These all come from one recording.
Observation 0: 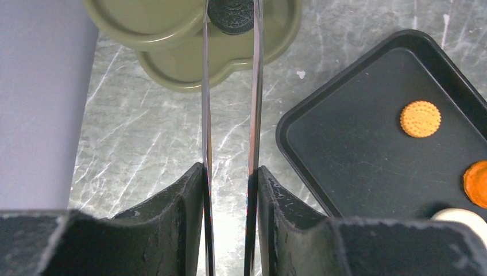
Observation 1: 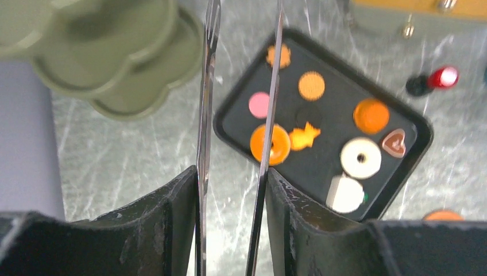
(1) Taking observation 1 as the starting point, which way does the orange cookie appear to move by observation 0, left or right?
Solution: right
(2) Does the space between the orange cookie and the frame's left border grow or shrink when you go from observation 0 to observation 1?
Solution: shrink
